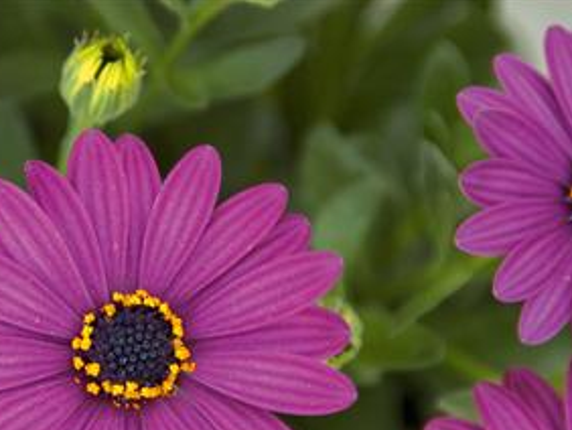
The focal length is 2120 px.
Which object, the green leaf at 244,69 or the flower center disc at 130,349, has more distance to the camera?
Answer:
the green leaf
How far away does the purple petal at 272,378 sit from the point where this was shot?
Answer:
27.4 cm
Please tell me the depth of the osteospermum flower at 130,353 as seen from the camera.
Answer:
28.1 cm
